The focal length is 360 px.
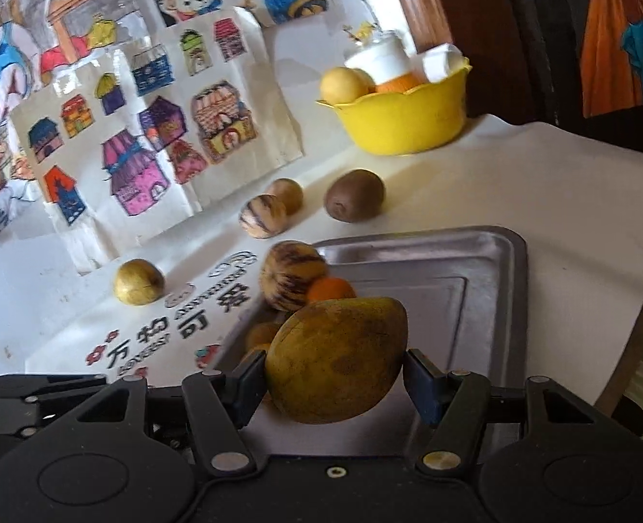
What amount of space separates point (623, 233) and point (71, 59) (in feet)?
2.002

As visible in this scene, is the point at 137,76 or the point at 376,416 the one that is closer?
the point at 376,416

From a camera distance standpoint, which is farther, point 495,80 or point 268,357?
point 495,80

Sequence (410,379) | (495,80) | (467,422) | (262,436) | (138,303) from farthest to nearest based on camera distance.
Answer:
(495,80)
(138,303)
(262,436)
(410,379)
(467,422)

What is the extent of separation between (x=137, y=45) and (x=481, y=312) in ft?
1.579

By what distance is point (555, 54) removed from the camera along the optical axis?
1.645 feet

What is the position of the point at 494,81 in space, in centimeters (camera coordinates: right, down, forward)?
(28.4, -30.2, 50.1)

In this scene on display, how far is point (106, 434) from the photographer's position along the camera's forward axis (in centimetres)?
5.5

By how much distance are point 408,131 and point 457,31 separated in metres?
0.210

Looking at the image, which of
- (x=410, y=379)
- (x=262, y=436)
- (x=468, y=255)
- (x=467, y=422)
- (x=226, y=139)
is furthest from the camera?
(x=226, y=139)

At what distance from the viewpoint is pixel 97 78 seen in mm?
346

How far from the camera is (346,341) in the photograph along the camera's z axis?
11.4cm

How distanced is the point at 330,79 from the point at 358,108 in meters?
0.050

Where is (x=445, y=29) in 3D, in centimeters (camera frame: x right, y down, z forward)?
(17.7, -34.1, 42.8)

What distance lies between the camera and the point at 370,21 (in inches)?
17.73

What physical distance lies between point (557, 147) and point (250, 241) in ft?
1.241

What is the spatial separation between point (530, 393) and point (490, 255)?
18.1cm

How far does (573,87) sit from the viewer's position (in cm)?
53.6

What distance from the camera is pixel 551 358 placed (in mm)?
159

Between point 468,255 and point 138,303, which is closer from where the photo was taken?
point 468,255

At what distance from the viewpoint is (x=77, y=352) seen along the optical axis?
1.172 feet

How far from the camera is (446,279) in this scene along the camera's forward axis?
241 millimetres

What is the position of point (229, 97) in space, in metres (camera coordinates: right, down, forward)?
(-0.127, -0.223, 0.448)
